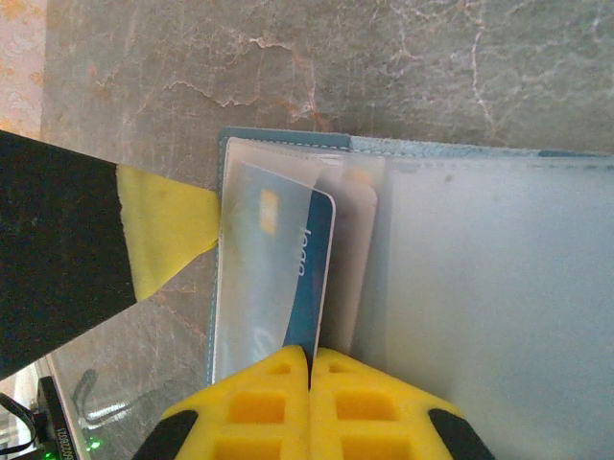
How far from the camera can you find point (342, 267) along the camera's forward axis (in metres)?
0.094

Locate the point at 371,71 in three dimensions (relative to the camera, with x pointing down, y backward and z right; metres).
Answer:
(-0.039, -0.093, 0.015)

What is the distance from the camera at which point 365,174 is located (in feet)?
0.290

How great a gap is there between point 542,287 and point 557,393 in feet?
0.060

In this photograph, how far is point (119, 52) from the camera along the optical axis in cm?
22.1

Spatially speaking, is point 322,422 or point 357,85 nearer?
point 322,422

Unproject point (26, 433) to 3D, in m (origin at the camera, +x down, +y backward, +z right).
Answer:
(0.198, -0.356, -0.271)

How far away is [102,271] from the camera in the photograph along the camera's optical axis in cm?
9.0

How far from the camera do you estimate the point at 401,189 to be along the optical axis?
0.082 metres

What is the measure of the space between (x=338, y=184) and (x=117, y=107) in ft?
0.621

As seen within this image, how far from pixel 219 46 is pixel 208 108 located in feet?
0.077

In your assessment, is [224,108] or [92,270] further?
[224,108]

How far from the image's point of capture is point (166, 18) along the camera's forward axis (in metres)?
0.175

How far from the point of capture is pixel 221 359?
14.0cm

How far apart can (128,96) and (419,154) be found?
0.192 meters

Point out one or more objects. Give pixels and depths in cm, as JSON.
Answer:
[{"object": "blue credit card", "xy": [316, 264], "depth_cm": 8.9}]

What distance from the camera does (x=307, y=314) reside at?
3.53 inches

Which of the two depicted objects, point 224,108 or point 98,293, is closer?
point 98,293
